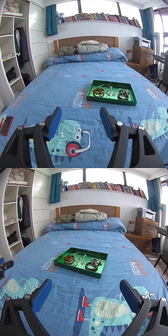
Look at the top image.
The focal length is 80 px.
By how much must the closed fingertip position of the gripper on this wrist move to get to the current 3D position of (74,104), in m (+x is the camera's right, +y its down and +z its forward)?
(-0.049, 0.077, 0.307)

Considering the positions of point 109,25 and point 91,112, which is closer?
point 91,112

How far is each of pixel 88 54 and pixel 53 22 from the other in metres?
1.29

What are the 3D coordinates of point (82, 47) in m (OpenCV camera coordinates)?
(-0.020, -0.679, 1.346)

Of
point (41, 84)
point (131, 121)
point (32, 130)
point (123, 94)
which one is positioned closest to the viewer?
point (32, 130)

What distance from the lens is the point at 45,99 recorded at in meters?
0.49

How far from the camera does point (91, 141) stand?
0.25m

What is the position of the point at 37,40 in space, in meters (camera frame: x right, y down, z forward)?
(-0.991, -0.967, 1.324)

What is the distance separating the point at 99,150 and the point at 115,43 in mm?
2001

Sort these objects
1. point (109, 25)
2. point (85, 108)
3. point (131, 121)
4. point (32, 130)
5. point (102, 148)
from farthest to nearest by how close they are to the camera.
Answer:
point (109, 25)
point (85, 108)
point (131, 121)
point (102, 148)
point (32, 130)

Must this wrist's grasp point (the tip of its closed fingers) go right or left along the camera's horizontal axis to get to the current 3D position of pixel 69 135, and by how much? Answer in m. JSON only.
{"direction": "left", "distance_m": 0.053}

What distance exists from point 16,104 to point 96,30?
2.02 m

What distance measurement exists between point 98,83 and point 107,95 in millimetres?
159

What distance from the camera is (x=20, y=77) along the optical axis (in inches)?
40.00

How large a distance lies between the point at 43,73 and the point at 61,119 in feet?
2.96

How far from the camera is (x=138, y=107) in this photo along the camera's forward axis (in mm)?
363

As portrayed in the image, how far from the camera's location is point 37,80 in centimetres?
83.1

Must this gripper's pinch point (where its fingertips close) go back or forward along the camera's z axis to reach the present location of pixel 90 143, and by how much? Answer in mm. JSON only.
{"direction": "forward", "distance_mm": 113}

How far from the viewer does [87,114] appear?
37.0 centimetres

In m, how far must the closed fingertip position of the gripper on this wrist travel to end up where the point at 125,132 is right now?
0.08

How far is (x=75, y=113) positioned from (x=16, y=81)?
1.37 metres

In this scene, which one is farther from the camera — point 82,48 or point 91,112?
point 82,48

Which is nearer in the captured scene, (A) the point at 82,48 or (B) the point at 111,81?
(B) the point at 111,81

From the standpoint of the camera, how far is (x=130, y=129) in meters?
0.07

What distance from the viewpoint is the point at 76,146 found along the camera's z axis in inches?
9.24

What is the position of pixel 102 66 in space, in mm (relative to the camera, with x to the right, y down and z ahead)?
(268, -248, 1083)

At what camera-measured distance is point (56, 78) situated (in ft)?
2.64
